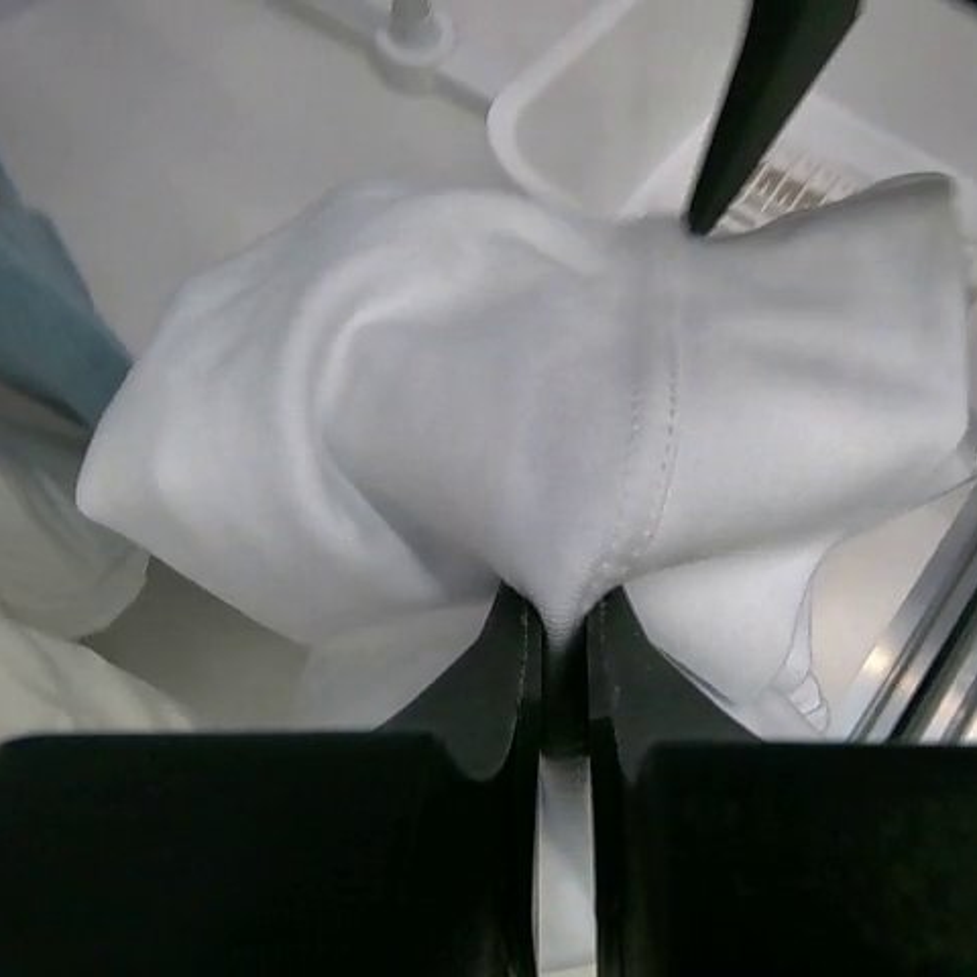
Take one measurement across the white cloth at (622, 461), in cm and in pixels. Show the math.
Physical size ≈ 16.6 cm
Opposite edges: (81, 474), (973, 454)
Size in the image = √((973 − 81)² + (474 − 454)²) = 892 px
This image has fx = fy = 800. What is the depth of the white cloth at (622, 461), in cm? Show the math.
Depth = focal length × physical size ÷ size in the image = 800 × 16.6 ÷ 892 = 14.9 cm
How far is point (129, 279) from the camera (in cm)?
47.5
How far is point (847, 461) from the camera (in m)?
0.143
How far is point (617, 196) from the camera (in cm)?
49.1
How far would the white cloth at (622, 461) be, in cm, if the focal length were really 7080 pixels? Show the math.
Depth = focal length × physical size ÷ size in the image = 7080 × 16.6 ÷ 892 = 131.8 cm
